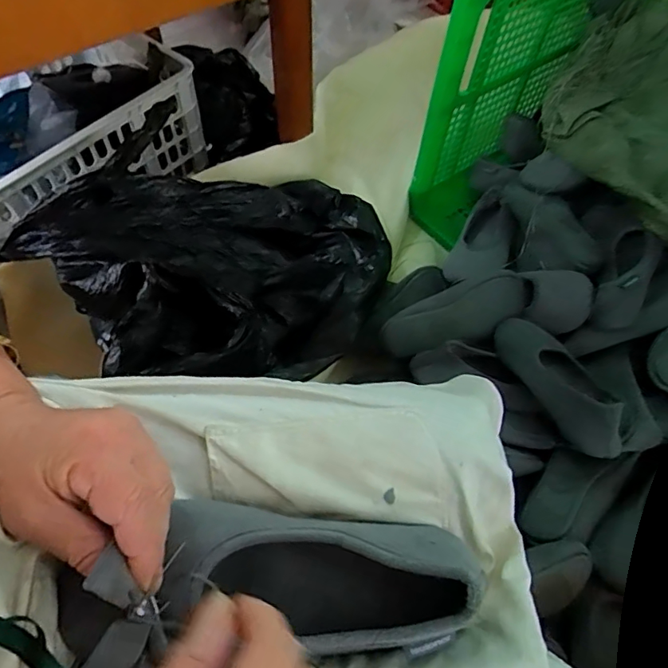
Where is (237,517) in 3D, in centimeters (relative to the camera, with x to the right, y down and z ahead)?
(-5.9, 11.2, 30.9)

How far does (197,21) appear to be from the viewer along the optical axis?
54.70 inches

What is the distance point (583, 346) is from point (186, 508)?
2.151 feet

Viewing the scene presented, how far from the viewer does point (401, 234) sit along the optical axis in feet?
3.454

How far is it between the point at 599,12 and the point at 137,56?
81.5 cm

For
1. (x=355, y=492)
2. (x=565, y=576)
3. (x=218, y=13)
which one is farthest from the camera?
(x=218, y=13)

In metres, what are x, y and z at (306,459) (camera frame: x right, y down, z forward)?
(-0.018, 0.083, 0.336)

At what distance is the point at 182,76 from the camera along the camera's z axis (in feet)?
2.723

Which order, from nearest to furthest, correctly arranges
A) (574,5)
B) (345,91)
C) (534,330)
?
(534,330) < (574,5) < (345,91)

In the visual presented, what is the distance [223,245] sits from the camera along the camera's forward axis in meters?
0.741

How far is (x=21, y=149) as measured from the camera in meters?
0.763

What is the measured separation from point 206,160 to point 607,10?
76.6cm

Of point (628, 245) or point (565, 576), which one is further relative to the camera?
point (628, 245)

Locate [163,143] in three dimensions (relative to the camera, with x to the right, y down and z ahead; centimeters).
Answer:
(-29.6, -33.0, 88.2)

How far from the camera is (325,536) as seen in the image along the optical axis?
295 mm

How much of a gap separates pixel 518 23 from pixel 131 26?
588 millimetres

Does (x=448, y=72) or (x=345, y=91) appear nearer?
(x=448, y=72)

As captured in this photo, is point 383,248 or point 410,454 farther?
point 383,248

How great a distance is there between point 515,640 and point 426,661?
0.172 feet

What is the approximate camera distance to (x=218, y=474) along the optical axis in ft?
1.075

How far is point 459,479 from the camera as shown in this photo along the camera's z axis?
336mm

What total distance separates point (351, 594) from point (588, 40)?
961 mm

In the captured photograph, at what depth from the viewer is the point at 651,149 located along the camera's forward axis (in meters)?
0.840
